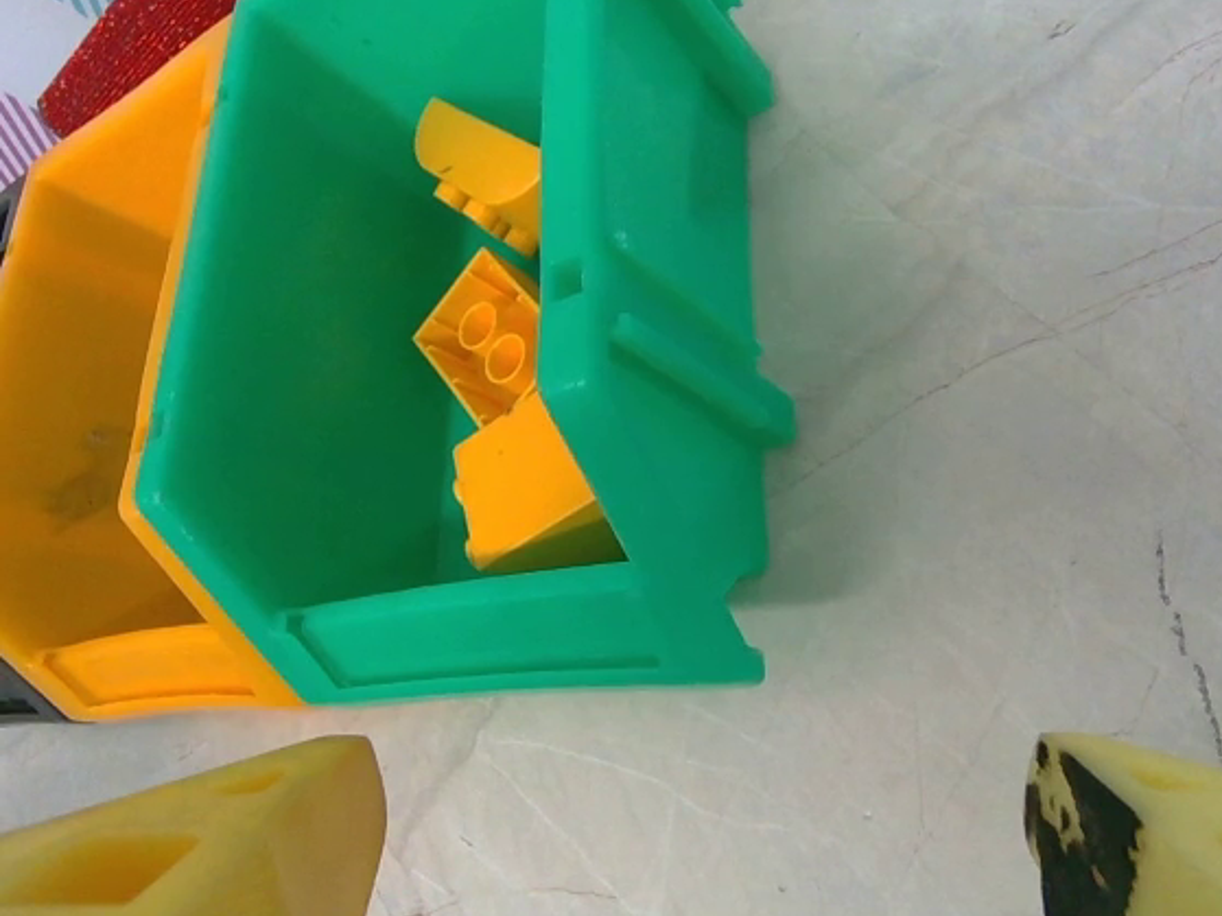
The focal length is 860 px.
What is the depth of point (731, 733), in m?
0.181
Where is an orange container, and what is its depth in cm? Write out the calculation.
Position in the image: (66, 265)
Endpoints: (90, 123), (153, 712)
Span in pixels = √((153 − 90)² + (712 − 123)²) = 592 px
True span ≈ 17.8 cm
Distance = focal length × true span / span in pixels = 860 × 17.8 / 592 = 25.9 cm
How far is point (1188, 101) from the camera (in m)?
0.163
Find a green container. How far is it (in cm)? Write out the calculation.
Position in the image: (309, 429)
Endpoints: (175, 314), (750, 314)
Span in pixels = 750 − 175 = 575 px
True span ≈ 12.9 cm
Distance = focal length × true span / span in pixels = 860 × 12.9 / 575 = 19.3 cm
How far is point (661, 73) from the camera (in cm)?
17.5
